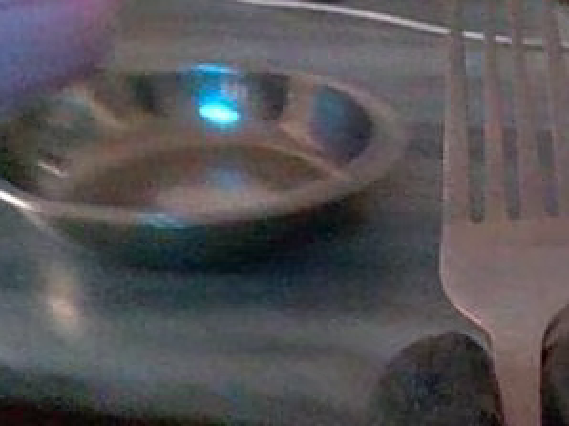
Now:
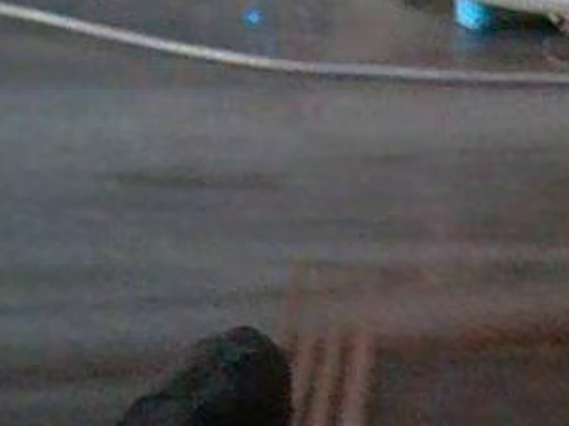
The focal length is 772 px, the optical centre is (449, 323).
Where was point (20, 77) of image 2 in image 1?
[366, 42]
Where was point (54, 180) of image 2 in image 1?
[388, 78]
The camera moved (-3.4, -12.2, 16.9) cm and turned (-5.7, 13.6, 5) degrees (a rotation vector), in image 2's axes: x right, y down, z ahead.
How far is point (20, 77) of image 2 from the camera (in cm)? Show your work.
Same point in image 1: (366, 42)
Lens distortion: small
Corrected for the turn = (366, 42) rotated by (5.7, -13.6, -5) degrees = (133, -52)
Parallax in y = -52 - 77 = -129 px
Pixels from centre = -52 - 323 = -375 px
Depth = (focal length · move down - pixels from centre · move ahead) / parallax = (772 · (-12.2) - (-375) · 16.9) / (-129) = (-9418.4 - (-6337.5)) / (-129) = -3080.9 / (-129) = 23.9 cm
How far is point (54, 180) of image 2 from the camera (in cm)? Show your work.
Same point in image 1: (388, 78)
Lens distortion: small
Corrected for the turn = (388, 78) rotated by (5.7, -13.6, -5) degrees = (163, -10)
Parallax in y = -10 - 180 = -190 px
Pixels from centre = -10 - 323 = -333 px
Depth = (focal length · move down - pixels from centre · move ahead) / parallax = (772 · (-12.2) - (-333) · 16.9) / (-190) = (-9418.4 - (-5627.7)) / (-190) = -3790.7 / (-190) = 20.0 cm
